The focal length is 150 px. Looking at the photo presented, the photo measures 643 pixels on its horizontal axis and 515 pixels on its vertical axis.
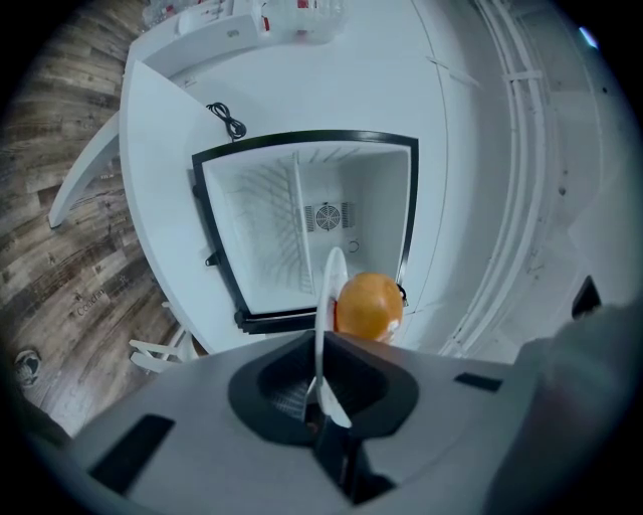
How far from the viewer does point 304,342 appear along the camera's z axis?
0.297 ft

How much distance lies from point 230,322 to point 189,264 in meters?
0.187

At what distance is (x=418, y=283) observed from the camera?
135.3 cm

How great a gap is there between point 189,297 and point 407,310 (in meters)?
1.866

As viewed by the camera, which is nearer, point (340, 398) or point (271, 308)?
point (340, 398)

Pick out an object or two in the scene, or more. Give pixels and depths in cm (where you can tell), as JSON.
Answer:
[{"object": "food", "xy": [367, 306], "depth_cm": 11.8}, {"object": "plate", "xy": [330, 291]}]

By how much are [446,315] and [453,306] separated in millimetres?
186

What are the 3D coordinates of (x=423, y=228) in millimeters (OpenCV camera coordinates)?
(838, -236, 1086)

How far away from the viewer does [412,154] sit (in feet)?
0.836

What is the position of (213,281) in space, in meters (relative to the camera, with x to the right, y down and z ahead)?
(-0.239, 0.052, 0.297)

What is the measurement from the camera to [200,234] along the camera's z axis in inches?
10.51

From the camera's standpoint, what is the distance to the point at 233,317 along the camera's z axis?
35.4cm

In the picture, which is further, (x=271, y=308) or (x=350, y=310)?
(x=271, y=308)

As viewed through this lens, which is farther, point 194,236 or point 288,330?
point 288,330

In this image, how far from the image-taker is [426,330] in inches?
72.85

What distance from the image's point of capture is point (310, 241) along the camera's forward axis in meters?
0.532

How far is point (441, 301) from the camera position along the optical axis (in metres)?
1.570

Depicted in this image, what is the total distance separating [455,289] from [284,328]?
2.123m
